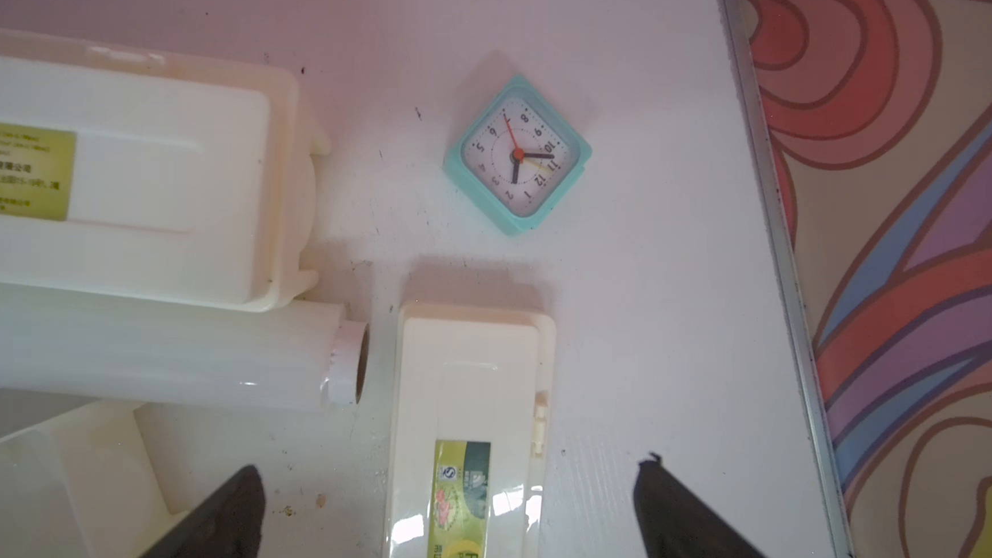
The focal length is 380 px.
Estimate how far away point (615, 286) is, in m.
0.248
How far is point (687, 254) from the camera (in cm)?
25.4
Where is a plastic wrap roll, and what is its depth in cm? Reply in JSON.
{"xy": [3, 336], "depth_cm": 16.9}
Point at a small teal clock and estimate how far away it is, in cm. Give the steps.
Pixel: (518, 158)
Endpoints: (477, 119), (560, 198)
Apparent size = sqrt((560 - 477)**2 + (198 - 119)**2) = 115 px
True size ~ 6.0 cm
Distance from the camera = focal length * true size / apparent size = 380 * 6.0 / 115 = 19.8 cm
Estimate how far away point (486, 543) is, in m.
0.204
